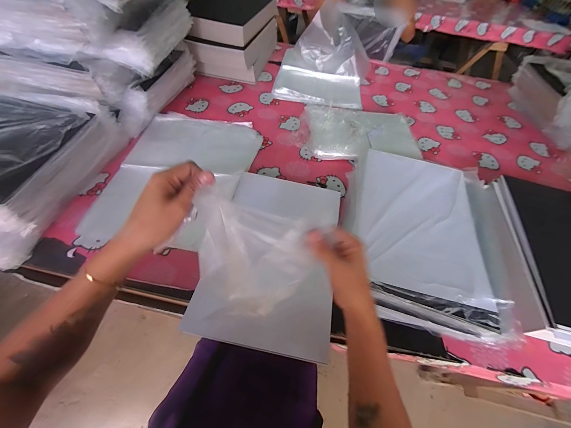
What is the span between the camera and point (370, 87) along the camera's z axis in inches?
40.47

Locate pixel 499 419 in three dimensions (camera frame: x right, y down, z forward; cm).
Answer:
(99.7, 95.8, 114.5)

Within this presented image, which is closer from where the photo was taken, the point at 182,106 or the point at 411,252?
the point at 411,252

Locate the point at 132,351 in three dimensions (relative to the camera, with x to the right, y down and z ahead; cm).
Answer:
(-72.6, 65.4, 116.6)

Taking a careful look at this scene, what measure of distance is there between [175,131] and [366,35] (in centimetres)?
95.5

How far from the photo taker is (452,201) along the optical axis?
602 millimetres

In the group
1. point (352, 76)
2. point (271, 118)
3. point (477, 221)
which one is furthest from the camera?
point (352, 76)

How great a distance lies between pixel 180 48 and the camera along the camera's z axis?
76.7 cm

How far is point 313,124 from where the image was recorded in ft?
2.528

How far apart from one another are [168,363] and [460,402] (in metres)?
1.390

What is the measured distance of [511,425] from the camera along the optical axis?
1137 mm

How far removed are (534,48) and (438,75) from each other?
1513mm

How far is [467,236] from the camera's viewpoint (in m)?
0.537

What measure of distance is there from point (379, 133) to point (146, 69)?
2.181 ft

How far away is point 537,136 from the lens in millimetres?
909

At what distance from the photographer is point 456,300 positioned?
0.445 meters

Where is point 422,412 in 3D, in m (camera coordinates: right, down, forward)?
(0.642, 0.930, 1.151)

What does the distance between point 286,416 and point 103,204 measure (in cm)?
60.6

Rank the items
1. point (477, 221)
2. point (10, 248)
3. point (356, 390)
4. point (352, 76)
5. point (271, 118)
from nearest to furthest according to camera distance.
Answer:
point (356, 390) → point (10, 248) → point (477, 221) → point (271, 118) → point (352, 76)

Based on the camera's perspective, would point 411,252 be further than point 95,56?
No

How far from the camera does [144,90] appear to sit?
0.640 m

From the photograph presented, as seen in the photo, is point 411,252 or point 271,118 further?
point 271,118

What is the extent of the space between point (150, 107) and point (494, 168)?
1053mm
